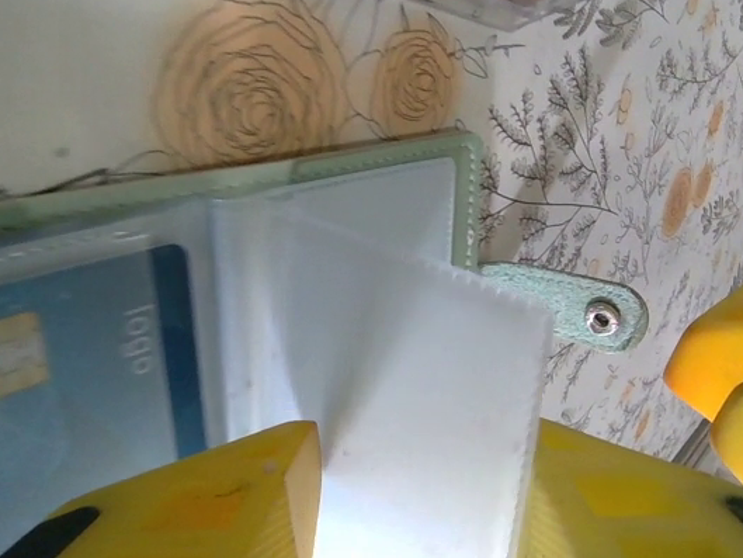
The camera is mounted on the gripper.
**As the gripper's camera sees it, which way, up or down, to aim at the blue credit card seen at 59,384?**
Up

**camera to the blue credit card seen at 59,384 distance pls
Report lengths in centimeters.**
~7.8 centimetres

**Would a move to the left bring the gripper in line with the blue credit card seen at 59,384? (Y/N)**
Y

